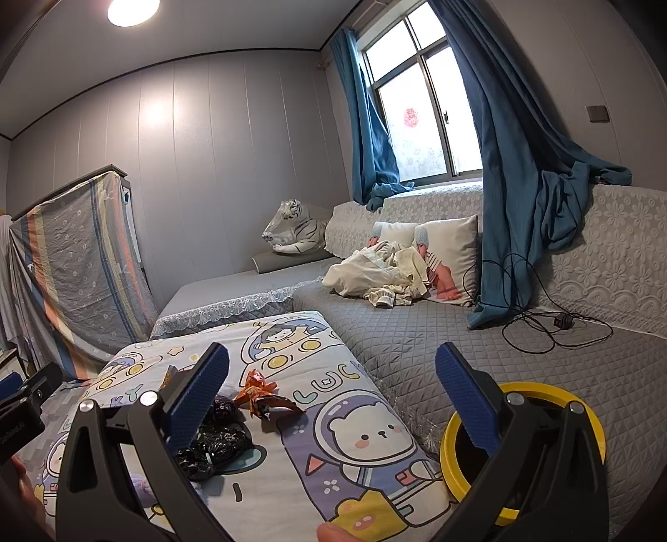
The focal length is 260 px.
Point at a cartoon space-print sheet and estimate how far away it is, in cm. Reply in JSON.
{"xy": [344, 462], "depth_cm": 25.1}
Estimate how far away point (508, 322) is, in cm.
71.8
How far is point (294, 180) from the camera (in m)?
2.505
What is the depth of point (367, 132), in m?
1.878
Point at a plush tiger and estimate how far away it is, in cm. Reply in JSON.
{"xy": [290, 232], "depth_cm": 234.2}
